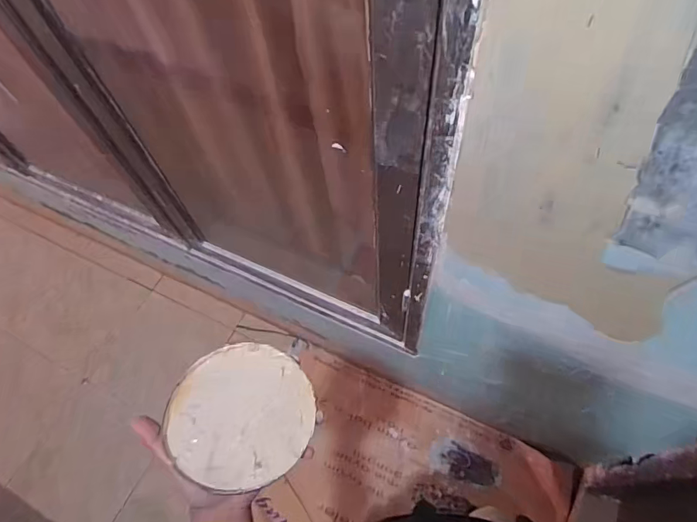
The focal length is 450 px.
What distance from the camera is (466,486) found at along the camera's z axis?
54.35 inches

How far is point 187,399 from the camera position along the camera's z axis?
0.47m

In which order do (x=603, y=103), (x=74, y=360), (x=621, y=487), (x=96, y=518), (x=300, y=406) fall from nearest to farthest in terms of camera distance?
(x=603, y=103)
(x=300, y=406)
(x=621, y=487)
(x=96, y=518)
(x=74, y=360)

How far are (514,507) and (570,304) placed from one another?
95.5cm

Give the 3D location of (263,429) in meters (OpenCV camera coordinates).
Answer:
(-0.084, 0.167, 0.448)

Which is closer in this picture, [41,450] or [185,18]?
[185,18]

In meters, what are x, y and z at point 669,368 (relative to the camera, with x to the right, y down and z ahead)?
(0.483, 0.162, 0.681)

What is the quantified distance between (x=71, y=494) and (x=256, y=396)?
1368 millimetres

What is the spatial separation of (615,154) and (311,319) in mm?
1259

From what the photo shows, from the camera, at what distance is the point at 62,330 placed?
5.337 ft

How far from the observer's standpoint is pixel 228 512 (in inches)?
17.91

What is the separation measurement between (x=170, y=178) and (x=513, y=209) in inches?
34.82

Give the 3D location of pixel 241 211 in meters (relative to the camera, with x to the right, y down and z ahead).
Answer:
(-0.320, -0.147, 1.347)

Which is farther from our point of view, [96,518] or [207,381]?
[96,518]

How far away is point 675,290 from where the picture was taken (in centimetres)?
55.7

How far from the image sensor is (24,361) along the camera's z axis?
5.274ft

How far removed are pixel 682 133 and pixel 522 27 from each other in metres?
0.17

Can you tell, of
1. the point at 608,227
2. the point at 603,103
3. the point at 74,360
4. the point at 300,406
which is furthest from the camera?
the point at 74,360

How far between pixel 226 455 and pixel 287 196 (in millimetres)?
968

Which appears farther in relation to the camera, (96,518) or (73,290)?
(73,290)

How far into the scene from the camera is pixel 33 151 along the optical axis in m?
1.49

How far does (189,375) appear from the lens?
0.48 metres

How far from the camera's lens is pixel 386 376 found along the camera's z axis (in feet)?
5.01
